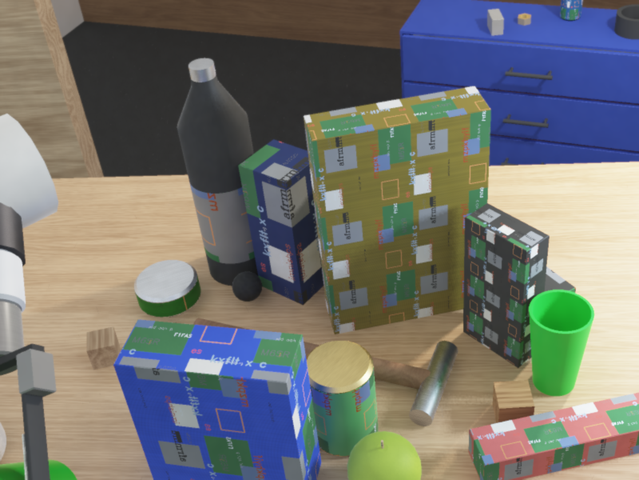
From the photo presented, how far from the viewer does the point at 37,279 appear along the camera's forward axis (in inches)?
48.01

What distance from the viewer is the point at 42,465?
0.615 meters

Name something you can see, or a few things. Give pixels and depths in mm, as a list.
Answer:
- box [220, 402]: 798 mm

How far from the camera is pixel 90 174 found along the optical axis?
205.4 cm

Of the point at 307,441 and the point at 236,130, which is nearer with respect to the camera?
the point at 307,441

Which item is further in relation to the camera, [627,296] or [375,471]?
[627,296]

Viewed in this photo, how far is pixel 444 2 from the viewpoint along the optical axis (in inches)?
93.05

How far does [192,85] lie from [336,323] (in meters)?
0.339

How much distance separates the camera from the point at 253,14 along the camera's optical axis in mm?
3860

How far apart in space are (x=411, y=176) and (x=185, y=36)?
325.6cm

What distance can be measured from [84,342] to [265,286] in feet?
0.810

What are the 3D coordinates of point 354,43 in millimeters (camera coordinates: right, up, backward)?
(153, 862, -3761)

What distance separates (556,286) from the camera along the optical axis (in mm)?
1059

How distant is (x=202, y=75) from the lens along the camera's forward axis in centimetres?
100.3

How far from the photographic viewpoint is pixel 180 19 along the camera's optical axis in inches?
158.64

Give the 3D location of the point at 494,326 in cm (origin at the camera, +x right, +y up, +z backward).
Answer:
(20.5, -10.2, -100.2)

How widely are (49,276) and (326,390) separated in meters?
0.541

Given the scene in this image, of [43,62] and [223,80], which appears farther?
[223,80]
